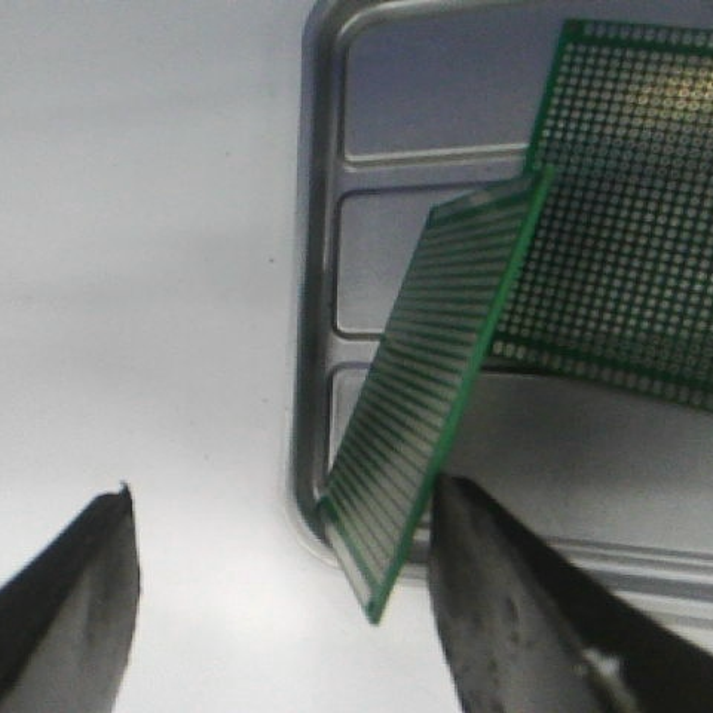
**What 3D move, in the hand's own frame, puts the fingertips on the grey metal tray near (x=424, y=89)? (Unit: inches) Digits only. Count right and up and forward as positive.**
[1.4, 2.5, 3.8]

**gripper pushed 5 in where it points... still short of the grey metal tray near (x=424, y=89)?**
no

